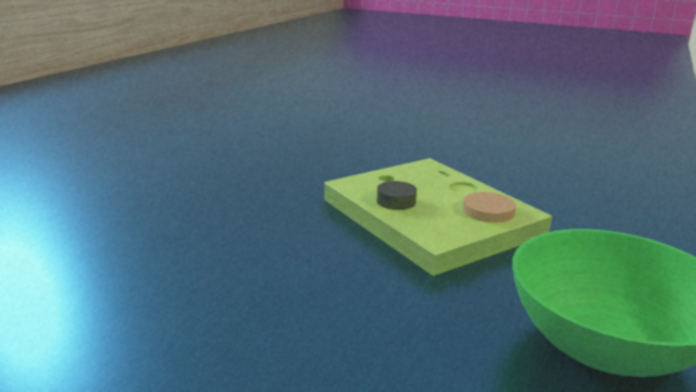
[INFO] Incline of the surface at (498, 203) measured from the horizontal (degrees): 0
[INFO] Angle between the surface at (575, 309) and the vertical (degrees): 77
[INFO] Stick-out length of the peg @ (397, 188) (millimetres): 15
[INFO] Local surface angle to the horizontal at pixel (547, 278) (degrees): 56
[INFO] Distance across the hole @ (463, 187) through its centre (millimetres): 31
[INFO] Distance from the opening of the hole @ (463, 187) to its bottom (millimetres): 4
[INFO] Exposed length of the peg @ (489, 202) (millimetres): 10
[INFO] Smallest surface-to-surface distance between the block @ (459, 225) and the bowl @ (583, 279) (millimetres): 71
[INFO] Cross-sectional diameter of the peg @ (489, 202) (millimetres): 51
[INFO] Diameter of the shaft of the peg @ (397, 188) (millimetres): 41
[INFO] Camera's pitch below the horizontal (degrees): 24
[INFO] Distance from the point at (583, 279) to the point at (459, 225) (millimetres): 125
